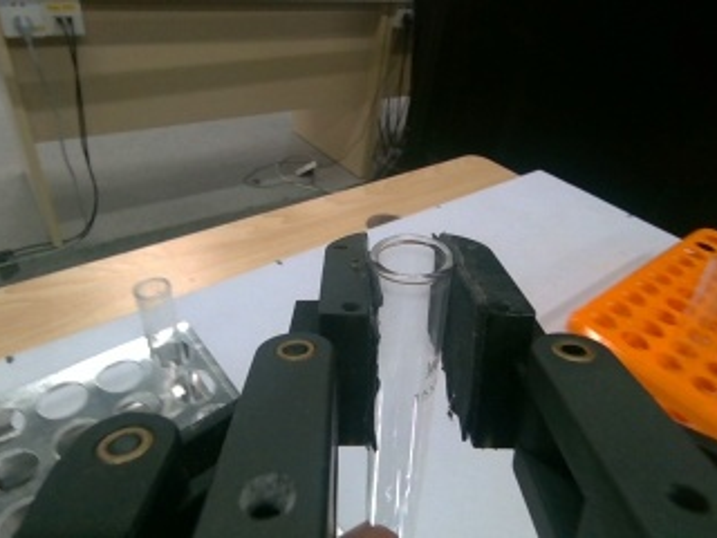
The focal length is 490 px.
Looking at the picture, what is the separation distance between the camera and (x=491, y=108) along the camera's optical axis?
143.5 centimetres

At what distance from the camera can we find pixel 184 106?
58.48 inches

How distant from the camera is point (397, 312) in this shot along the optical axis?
0.091m

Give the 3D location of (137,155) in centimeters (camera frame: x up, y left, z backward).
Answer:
(47.8, 93.3, -203.9)

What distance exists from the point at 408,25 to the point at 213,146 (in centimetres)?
99.2

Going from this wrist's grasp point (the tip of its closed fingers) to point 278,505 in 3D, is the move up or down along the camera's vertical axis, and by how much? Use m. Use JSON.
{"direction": "down", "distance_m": 0.017}

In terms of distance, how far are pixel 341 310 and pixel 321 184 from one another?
1955mm

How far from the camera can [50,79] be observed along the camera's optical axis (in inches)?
48.07

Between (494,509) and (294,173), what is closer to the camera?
(494,509)

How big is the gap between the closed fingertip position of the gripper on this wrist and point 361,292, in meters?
0.029

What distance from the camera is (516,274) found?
0.440 metres

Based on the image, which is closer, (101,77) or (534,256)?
(534,256)

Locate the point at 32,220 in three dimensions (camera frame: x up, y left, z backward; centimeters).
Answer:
(15.9, 107.3, -158.0)

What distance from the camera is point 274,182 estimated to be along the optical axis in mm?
1968

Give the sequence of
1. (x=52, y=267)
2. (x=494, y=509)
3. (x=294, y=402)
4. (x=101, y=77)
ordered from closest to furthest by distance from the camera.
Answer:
(x=294, y=402)
(x=494, y=509)
(x=101, y=77)
(x=52, y=267)

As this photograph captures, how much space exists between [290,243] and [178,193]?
4.950ft

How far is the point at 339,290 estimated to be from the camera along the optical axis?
8.7 centimetres

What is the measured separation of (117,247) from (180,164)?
0.619 m

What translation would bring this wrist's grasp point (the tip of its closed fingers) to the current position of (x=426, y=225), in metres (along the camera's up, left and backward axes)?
(0.051, -0.060, -0.378)

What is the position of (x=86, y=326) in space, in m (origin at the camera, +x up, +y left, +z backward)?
(-0.043, 0.202, -0.358)

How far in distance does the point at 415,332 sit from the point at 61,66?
1.457 meters

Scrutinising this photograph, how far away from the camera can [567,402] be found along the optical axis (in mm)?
62

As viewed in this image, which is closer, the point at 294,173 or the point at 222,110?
the point at 222,110

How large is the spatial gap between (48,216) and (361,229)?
133.5cm

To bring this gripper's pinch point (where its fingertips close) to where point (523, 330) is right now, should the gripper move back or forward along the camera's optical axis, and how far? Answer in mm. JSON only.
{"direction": "back", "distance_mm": 35}

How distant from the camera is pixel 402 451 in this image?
0.101 meters

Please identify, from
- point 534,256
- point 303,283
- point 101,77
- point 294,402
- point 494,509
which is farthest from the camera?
point 101,77
